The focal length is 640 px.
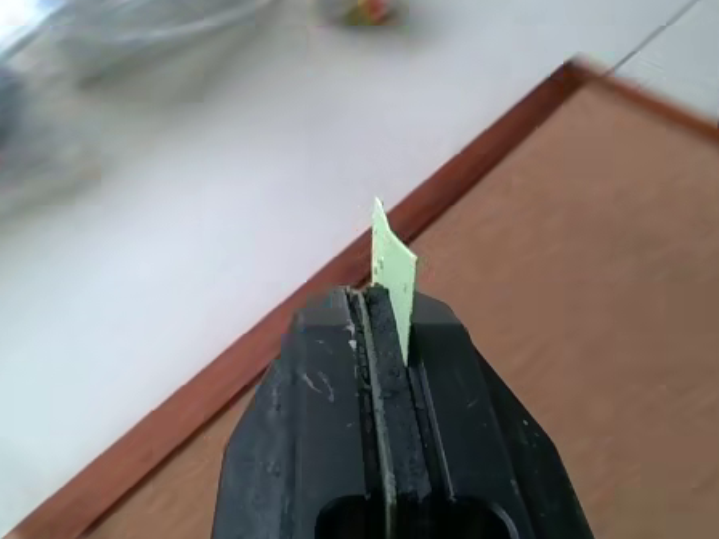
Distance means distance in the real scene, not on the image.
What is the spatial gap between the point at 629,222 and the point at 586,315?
0.202 feet

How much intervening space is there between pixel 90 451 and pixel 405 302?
170 millimetres

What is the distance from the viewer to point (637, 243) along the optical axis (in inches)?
11.36

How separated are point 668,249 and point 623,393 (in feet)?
0.268

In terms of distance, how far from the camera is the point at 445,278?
264 millimetres

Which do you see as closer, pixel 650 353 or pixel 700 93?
pixel 650 353

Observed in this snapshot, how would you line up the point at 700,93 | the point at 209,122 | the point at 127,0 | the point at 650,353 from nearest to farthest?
the point at 650,353 < the point at 127,0 < the point at 209,122 < the point at 700,93

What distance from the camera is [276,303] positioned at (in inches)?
9.84

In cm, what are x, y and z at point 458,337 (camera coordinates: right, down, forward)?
(1.1, 0.8, 7.6)

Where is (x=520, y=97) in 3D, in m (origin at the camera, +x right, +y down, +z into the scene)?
(0.085, -0.092, 0.342)

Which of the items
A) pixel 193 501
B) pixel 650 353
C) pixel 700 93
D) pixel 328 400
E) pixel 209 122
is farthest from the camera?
pixel 700 93

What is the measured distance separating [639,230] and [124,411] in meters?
0.231

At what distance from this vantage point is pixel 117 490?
0.202 meters

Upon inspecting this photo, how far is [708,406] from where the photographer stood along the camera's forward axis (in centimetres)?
24.3

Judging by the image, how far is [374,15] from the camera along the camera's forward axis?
359mm

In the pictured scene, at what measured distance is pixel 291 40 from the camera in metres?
0.355

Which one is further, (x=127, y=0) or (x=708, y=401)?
(x=127, y=0)

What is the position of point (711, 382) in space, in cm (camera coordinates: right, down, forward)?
(13.2, 4.3, 24.9)

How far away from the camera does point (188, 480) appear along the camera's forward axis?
204 mm

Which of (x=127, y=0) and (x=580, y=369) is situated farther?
(x=127, y=0)

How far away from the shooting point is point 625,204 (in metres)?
0.302

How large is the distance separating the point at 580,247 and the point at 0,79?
26.3 cm

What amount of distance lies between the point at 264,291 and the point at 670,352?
0.160 meters
